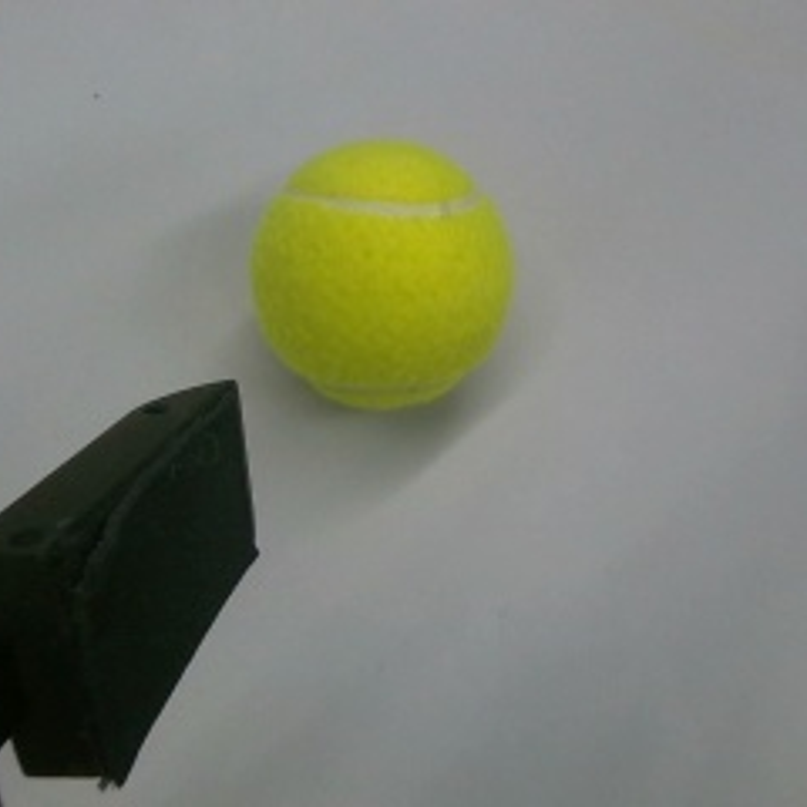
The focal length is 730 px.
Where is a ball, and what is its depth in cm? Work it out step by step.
Position in the image: (381, 274)
Edge pixels: (289, 182), (475, 367)
Apparent span = sqrt((475 - 289)^2 + (367 - 182)^2) = 262 px
Actual span: about 6.1 cm
Distance from the camera = focal length * actual span / apparent span = 730 * 6.1 / 262 = 17.0 cm
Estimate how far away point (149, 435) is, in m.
0.078
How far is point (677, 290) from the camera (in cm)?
25.9
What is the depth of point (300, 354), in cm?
17.1
